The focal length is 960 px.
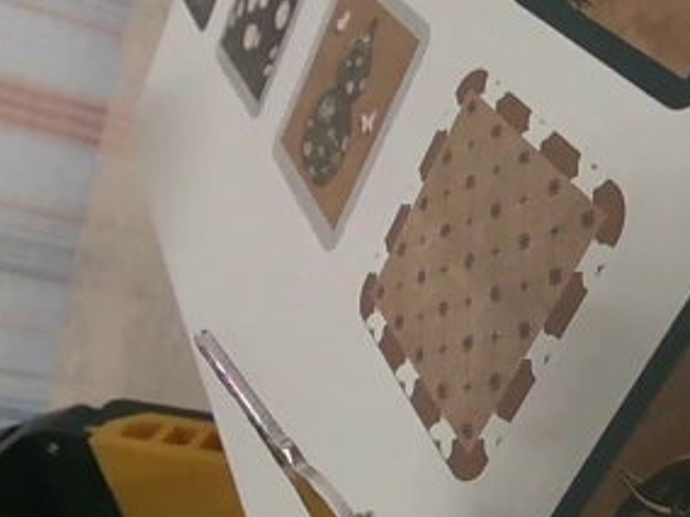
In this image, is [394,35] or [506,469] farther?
[394,35]

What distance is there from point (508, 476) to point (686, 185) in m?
0.04

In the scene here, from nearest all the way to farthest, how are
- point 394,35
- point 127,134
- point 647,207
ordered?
point 647,207 < point 394,35 < point 127,134

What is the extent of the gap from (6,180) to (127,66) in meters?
0.14

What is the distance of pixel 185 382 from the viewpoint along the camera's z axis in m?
0.43

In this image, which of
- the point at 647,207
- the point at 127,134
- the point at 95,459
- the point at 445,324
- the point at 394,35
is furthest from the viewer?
the point at 127,134

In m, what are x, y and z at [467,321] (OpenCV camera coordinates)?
(0.015, 0.008, 0.116)

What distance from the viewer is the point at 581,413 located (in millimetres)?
97

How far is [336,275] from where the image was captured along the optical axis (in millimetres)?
151

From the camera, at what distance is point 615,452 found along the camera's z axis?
3.66 inches

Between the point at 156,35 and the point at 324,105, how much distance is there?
0.46 m

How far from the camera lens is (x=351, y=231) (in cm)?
14.9

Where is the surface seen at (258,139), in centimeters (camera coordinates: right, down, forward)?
(-1.7, -2.4, 19.3)

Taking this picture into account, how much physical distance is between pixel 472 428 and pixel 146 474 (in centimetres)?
15.9

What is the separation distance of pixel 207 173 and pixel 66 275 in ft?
1.78

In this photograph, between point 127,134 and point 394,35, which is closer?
point 394,35

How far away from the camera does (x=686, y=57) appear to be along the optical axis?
9.2 cm

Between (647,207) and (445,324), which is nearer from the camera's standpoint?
(647,207)

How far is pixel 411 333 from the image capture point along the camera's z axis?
127mm

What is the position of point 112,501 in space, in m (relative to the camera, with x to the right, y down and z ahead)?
(-0.062, 0.065, 0.257)

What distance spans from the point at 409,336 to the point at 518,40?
0.134 ft

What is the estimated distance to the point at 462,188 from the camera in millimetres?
122

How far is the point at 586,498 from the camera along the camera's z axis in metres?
0.10
